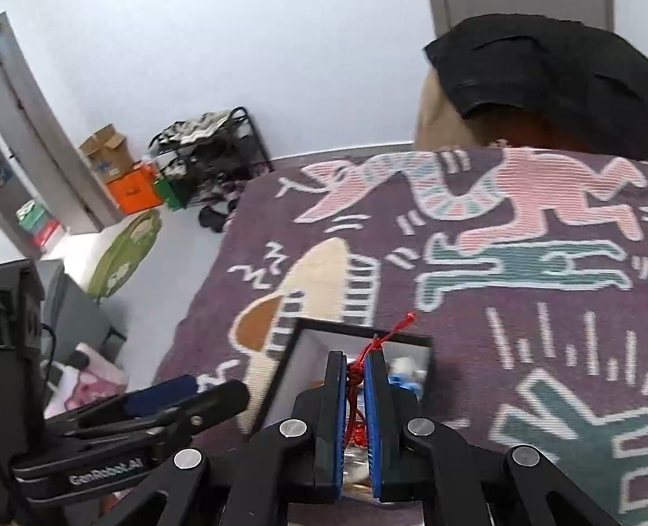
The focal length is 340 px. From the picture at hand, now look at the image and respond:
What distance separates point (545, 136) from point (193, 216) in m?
1.901

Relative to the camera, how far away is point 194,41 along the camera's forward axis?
139.3cm

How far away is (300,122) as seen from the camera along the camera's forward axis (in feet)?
5.579

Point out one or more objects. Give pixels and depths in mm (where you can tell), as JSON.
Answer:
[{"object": "red cord bracelet", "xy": [356, 375]}, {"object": "box", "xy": [291, 353], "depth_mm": 243}]

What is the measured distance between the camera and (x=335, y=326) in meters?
0.242

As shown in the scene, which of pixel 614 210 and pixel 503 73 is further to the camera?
pixel 503 73

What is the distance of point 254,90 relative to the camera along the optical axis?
1.584 metres

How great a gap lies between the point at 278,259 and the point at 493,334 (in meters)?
0.241

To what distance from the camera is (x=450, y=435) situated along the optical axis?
72 mm

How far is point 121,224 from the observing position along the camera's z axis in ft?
7.495

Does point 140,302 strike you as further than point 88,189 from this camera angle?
No

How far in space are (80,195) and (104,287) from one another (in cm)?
94.6

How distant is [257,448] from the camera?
0.072 metres

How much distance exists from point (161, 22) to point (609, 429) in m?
2.097

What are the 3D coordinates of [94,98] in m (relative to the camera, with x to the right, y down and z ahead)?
(-1.562, -1.107, 1.703)

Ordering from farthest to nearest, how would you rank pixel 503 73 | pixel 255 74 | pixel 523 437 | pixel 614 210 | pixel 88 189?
1. pixel 88 189
2. pixel 255 74
3. pixel 503 73
4. pixel 614 210
5. pixel 523 437

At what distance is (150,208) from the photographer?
7.445 ft

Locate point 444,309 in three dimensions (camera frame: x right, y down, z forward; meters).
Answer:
(0.105, 0.041, 0.283)
